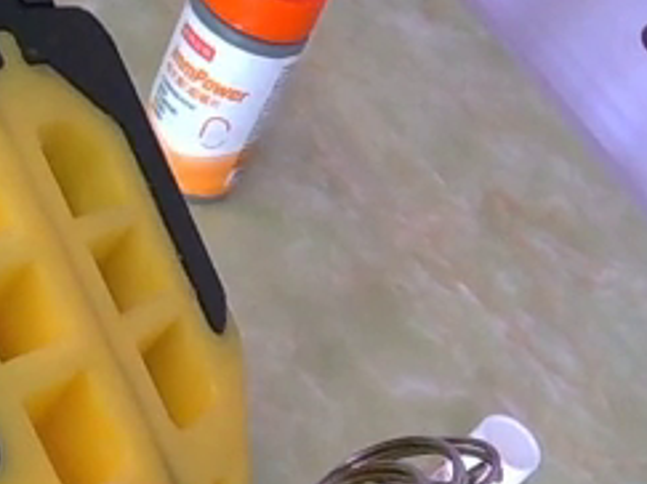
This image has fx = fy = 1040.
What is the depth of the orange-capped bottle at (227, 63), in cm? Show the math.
True size ≈ 4.9 cm
Edge pixels: (174, 37), (282, 90)
Size in pixels = √((282 - 174)² + (90 - 37)²) = 120 px
Depth = focal length · true size / size in pixels = 1040 · 4.9 / 120 = 42.5 cm
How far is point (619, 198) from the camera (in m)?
0.638
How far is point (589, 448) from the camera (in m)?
0.474
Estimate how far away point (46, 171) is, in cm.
10.2
